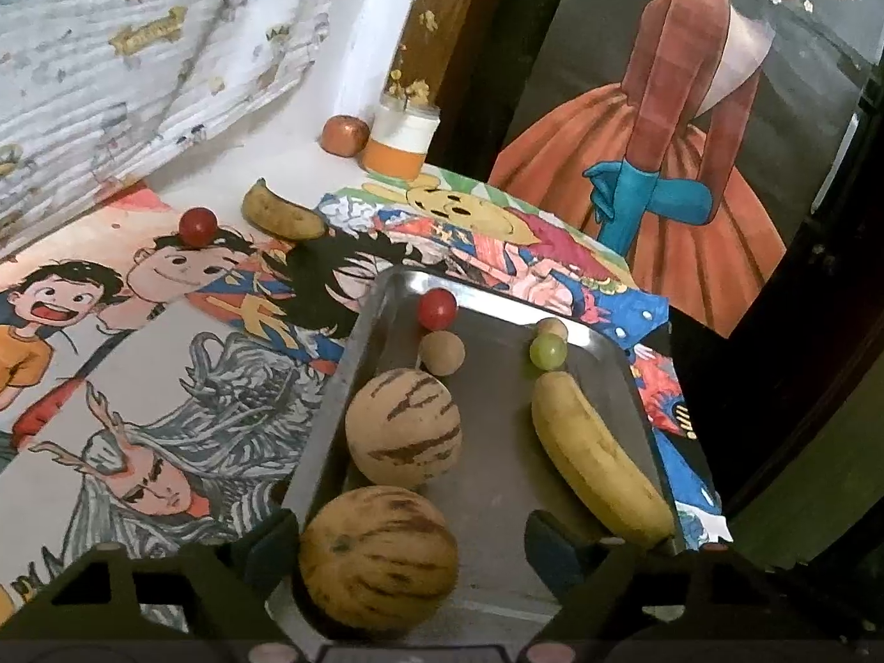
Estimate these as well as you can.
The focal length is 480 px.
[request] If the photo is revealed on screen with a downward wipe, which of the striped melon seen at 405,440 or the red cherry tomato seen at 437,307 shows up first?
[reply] The red cherry tomato
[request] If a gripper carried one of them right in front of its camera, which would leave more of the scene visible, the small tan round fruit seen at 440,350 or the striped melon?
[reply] The small tan round fruit
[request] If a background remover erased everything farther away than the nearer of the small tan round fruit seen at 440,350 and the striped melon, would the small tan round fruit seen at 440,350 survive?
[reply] No
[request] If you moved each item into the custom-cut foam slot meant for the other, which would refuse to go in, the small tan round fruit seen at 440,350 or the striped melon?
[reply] The striped melon
